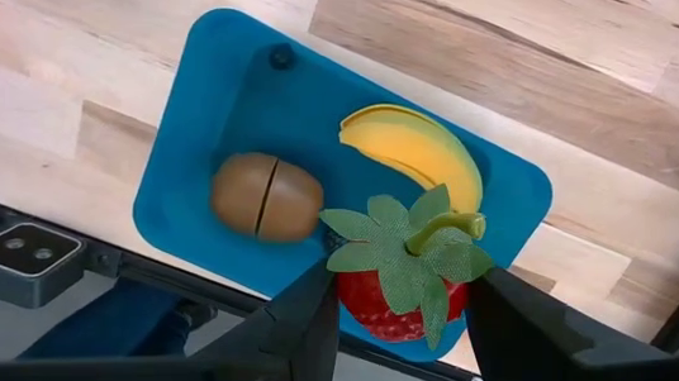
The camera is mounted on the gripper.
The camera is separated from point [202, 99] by 0.23 m.
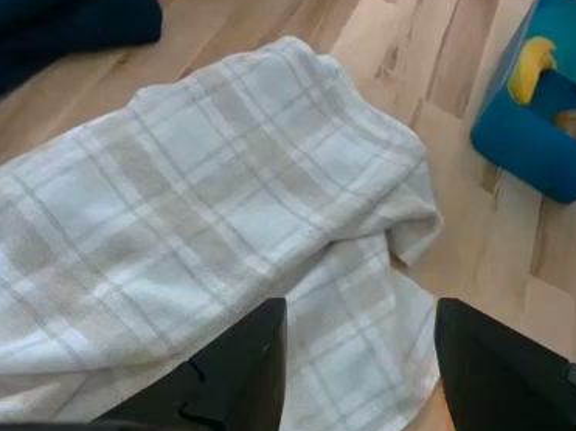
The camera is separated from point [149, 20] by 0.40 m.
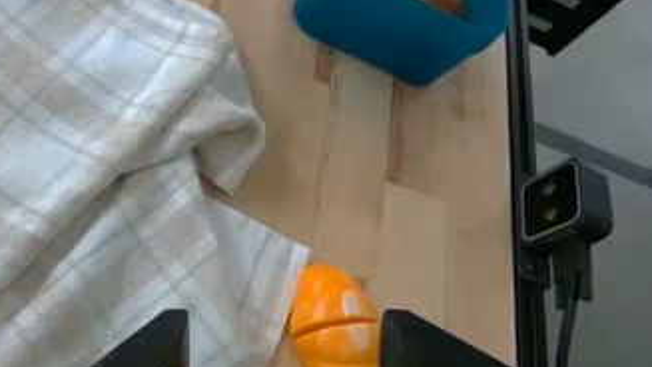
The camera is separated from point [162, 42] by 0.36 m.
